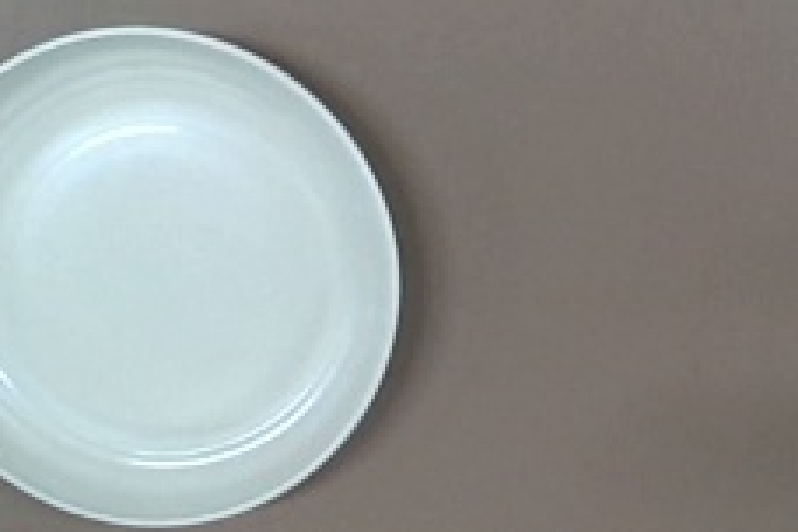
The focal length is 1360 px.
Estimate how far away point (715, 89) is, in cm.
53.1
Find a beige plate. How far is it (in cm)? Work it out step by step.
Pixel: (152, 271)
Endpoints: (145, 29), (145, 526)
Span in the image = 526 − 29 = 497 px
Real span ≈ 20.0 cm
Distance = focal length × real span / span in the image = 1360 × 20.0 / 497 = 54.7 cm
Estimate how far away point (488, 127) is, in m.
0.535
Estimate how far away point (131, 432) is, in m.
0.554
